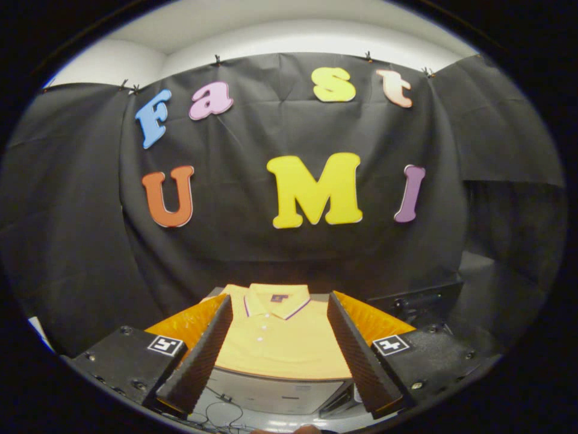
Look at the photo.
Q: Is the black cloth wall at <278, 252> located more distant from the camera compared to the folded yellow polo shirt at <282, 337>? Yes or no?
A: Yes.
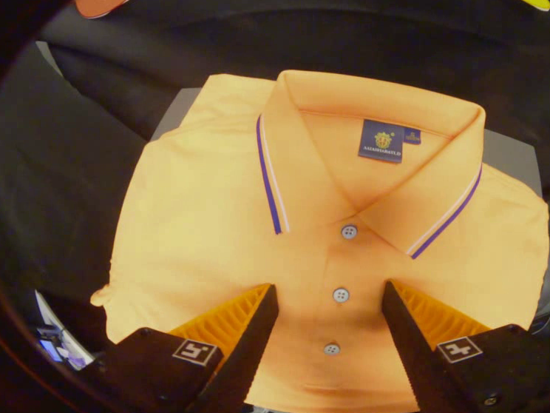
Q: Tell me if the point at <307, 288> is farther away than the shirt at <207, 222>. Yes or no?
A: No.
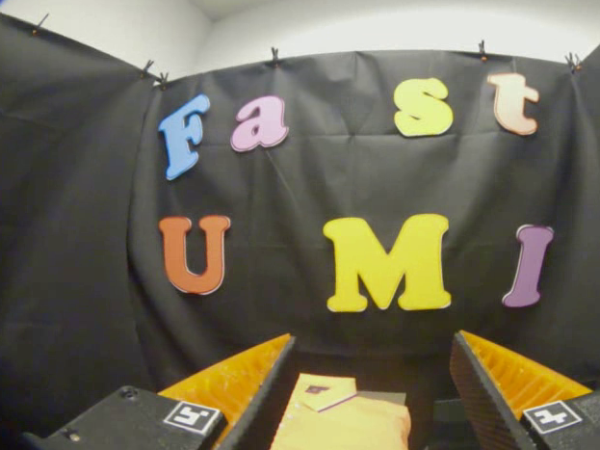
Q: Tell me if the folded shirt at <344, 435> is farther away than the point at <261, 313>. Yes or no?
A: No.
